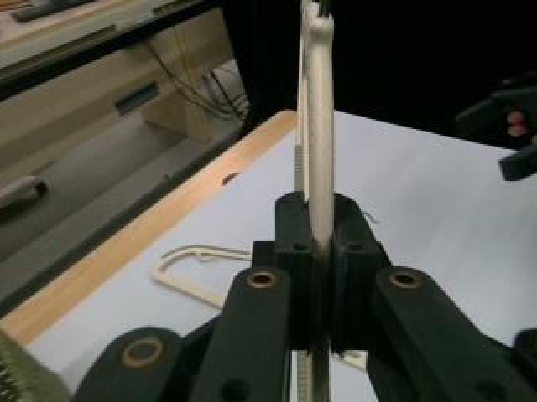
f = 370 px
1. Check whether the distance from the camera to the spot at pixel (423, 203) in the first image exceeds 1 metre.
no
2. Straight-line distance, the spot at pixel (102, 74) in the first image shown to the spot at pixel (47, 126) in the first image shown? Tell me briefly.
roughly 0.29 metres
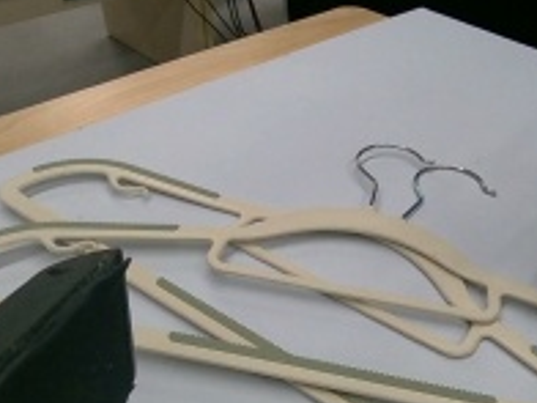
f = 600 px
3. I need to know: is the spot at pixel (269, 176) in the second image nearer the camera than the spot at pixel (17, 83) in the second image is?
yes
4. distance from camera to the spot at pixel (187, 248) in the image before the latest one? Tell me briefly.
Approximately 0.50 metres.
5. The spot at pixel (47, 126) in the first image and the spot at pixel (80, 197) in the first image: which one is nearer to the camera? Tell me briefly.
It's the spot at pixel (47, 126) in the first image.
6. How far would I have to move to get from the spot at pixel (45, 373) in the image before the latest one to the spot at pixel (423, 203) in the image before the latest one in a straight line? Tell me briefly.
It's about 0.48 metres.
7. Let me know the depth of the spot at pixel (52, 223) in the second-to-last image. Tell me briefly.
Depth: 1.62 metres.
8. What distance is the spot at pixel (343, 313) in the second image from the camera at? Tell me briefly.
Roughly 0.30 metres from the viewpoint.
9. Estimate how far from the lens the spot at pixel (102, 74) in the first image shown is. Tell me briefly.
1.42 metres from the camera.
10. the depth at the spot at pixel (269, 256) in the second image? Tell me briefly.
0.33 metres, roughly.
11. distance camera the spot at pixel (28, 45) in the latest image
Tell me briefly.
The camera is 2.11 metres from the spot at pixel (28, 45) in the latest image.
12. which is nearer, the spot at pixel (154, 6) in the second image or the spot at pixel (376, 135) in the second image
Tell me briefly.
The spot at pixel (376, 135) in the second image is closer to the camera.
